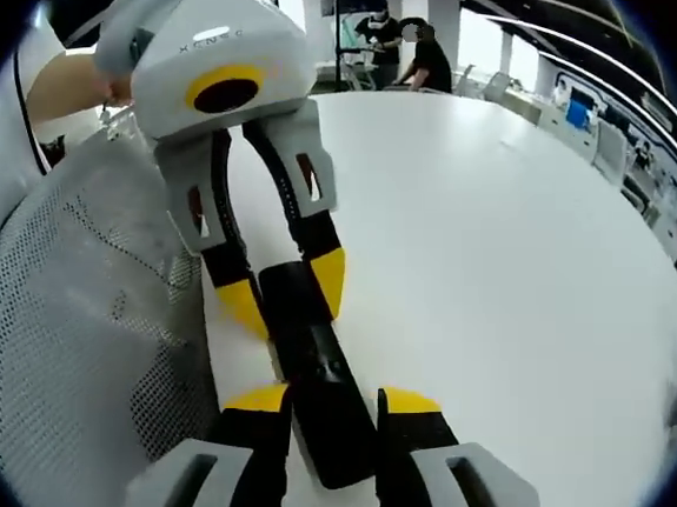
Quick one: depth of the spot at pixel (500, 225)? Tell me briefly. I'd say 23.4 cm.
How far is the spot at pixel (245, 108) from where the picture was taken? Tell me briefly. Its depth is about 8.9 cm.
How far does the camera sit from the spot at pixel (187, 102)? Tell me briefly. It's roughly 6.3 cm from the lens.
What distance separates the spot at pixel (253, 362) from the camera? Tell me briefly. Depth: 14.3 cm.
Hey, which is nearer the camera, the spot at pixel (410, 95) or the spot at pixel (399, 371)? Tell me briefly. the spot at pixel (399, 371)
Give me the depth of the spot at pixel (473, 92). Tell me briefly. 183.9 cm, roughly.
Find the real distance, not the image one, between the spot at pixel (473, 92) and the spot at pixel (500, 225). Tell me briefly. Approximately 256.1 cm.
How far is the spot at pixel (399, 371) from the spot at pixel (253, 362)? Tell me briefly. Estimated: 9.4 cm.
